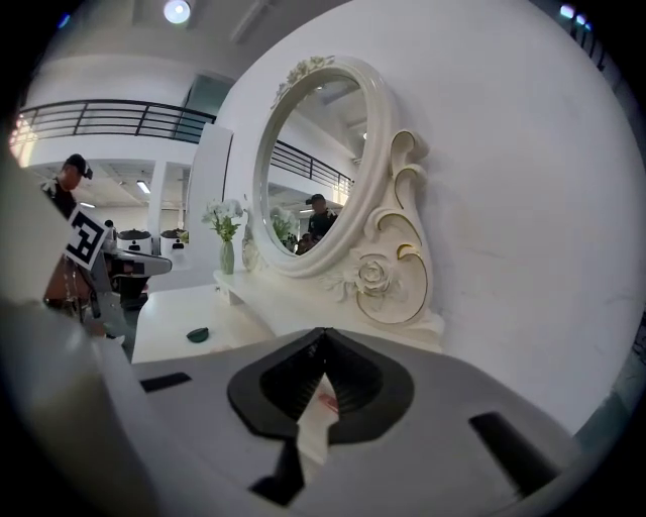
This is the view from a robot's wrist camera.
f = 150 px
| the point at (457, 205) depth | 184mm |
| straight-line distance the point at (452, 168) to the point at (457, 205) | 61mm |
| depth of the point at (254, 244) | 525mm |
| the point at (245, 220) camera depth | 580mm |
| straight-line distance the point at (245, 220) to the point at (418, 295) | 631mm |
| the point at (418, 295) depth | 189mm |
